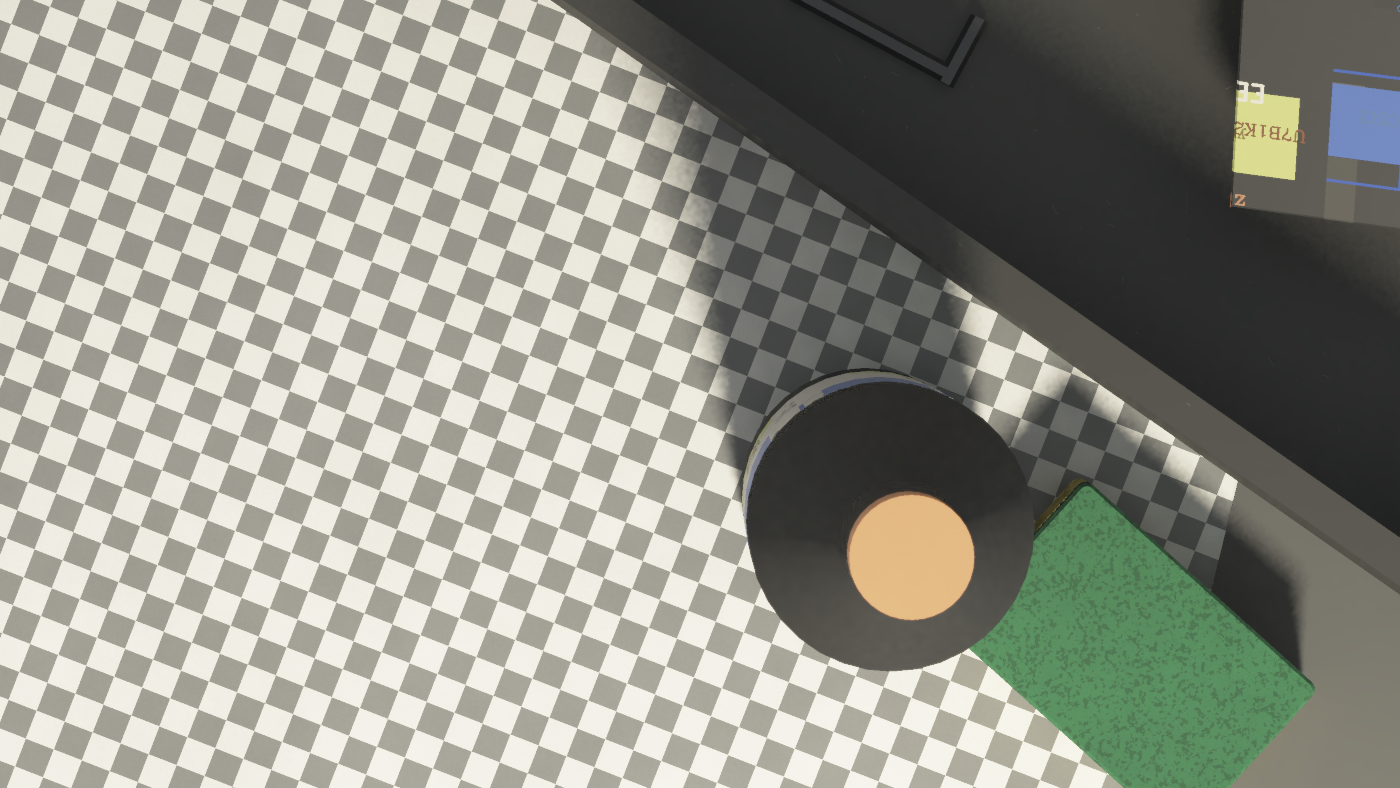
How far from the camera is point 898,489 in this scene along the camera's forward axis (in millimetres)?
1130

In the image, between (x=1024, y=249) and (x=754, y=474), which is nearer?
(x=754, y=474)

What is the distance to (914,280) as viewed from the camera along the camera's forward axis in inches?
54.97

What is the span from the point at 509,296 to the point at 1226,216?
0.721 feet

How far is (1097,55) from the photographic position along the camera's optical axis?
1.391 meters

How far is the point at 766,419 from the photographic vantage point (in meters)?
1.386

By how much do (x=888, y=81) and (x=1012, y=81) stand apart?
3.8cm

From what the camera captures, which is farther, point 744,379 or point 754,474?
point 744,379

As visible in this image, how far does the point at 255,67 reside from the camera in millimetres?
1394

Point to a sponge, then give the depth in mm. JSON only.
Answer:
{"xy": [1138, 654], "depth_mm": 1369}

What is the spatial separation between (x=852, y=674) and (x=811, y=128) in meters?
0.182

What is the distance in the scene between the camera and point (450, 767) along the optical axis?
1.401 metres

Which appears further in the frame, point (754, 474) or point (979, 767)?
point (979, 767)

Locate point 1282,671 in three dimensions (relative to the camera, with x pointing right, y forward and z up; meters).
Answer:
(0.174, 1.370, -0.083)

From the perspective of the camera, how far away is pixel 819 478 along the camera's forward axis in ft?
3.876

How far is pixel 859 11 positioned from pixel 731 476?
0.147m

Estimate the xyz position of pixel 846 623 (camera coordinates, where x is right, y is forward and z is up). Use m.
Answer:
(0.038, 1.186, -0.060)

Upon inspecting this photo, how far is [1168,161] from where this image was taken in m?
1.392
